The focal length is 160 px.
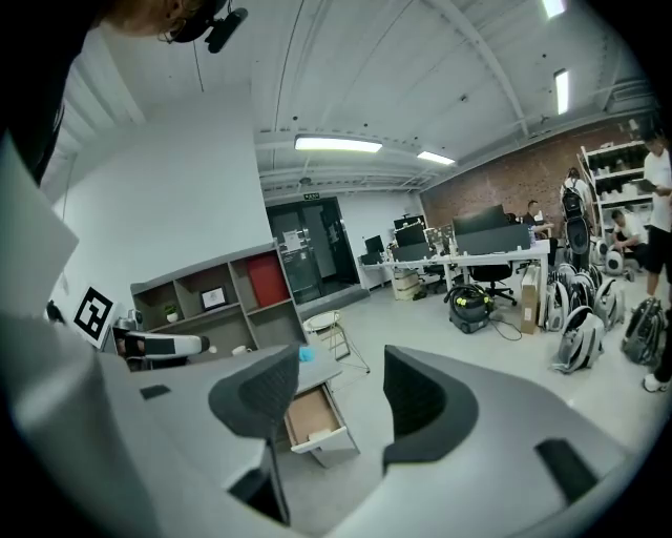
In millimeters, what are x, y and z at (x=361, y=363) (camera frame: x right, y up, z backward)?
(260, -1024, -1582)

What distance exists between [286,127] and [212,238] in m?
1.870

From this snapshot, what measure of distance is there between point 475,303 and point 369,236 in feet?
10.975

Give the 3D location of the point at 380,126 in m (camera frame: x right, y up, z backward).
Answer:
(0.670, 2.254, -1.941)

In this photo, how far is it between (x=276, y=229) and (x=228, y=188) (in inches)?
113.11

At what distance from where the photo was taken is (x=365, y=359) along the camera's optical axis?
162.2cm

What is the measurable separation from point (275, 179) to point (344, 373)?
3.077m

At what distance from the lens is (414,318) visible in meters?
2.175

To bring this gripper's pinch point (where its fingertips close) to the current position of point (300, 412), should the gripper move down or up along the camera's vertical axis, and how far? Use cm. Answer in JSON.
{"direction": "down", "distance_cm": 54.6}

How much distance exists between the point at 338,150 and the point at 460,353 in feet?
10.903

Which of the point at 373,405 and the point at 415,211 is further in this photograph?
the point at 415,211

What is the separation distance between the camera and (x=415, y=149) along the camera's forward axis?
8.507 ft

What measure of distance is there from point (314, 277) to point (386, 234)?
2.493 meters

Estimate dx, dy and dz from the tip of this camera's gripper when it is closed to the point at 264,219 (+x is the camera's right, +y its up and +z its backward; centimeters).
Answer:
(-45.0, 36.7, -79.5)

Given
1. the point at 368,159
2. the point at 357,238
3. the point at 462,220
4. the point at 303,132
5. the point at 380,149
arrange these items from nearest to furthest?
the point at 462,220, the point at 303,132, the point at 380,149, the point at 368,159, the point at 357,238

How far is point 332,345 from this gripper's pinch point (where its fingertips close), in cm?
202.3

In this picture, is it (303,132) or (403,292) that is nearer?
(303,132)

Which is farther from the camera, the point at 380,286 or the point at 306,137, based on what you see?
the point at 380,286

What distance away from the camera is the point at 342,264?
14.224 ft

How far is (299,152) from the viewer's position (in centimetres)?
217.2

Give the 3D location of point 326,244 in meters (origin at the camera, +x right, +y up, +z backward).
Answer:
(-0.322, 0.685, -4.201)

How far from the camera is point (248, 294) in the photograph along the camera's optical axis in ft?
2.772

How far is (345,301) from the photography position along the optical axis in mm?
3793

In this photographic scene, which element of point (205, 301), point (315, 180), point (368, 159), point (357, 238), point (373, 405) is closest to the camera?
point (205, 301)

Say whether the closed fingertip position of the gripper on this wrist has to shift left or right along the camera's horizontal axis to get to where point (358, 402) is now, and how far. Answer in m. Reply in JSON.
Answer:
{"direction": "right", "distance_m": 0.176}

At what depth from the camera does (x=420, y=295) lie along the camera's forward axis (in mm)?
2824

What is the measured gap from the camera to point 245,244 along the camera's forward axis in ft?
2.783
